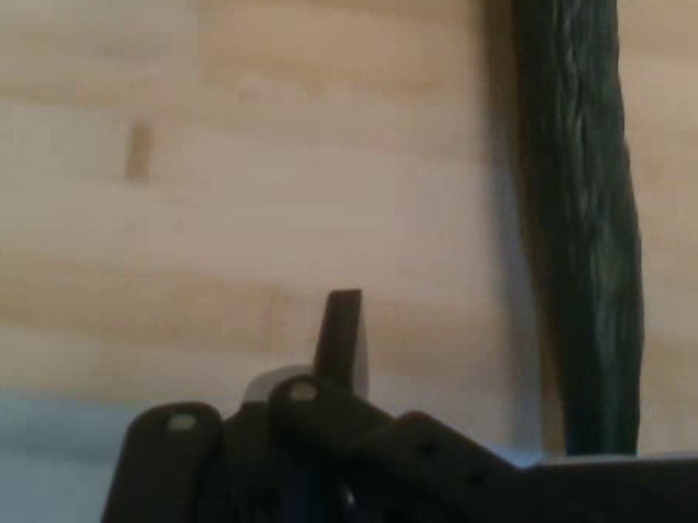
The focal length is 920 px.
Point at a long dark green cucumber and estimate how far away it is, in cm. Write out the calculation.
Pixel: (583, 230)
Edge pixels: (522, 122), (623, 116)
Apparent size = √((623 − 522)² + (122 − 116)²) = 101 px
Actual size ≈ 3.2 cm
Distance = focal length × actual size / apparent size = 920 × 3.2 / 101 = 29.1 cm
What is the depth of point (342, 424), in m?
0.120
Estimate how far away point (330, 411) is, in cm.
12.3
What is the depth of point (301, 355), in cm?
31.1
